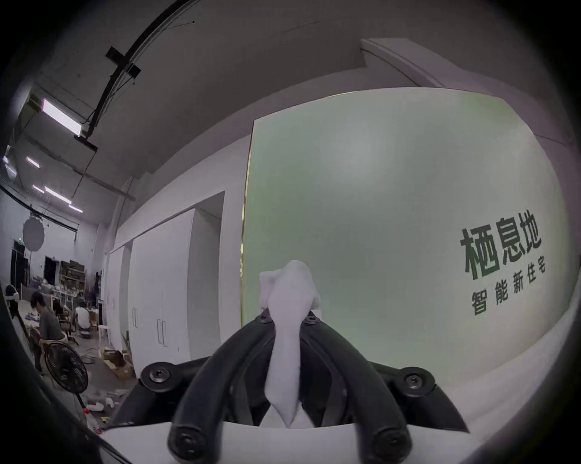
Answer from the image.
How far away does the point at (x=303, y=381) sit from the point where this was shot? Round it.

The distance between the lens and the point at (x=303, y=381) is 0.07 m.

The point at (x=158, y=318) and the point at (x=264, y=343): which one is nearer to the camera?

Of the point at (x=158, y=318) and the point at (x=264, y=343), nearest the camera position is the point at (x=264, y=343).

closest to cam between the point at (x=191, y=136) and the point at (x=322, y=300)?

The point at (x=191, y=136) and the point at (x=322, y=300) differ in depth, and the closer of them is the point at (x=322, y=300).

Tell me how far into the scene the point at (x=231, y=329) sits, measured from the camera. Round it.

The camera is separated from the point at (x=231, y=329) by 0.83 m.

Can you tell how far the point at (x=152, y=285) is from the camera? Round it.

The distance from the camera to the point at (x=152, y=285) is 1.43 m.

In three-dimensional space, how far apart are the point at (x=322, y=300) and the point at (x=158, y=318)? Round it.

Measured point to point, the point at (x=322, y=300) and the point at (x=158, y=318) are 1.87 m apart.

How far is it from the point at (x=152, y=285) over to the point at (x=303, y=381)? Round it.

Between the point at (x=152, y=285) and the point at (x=303, y=381), the distance is 2.09 m.

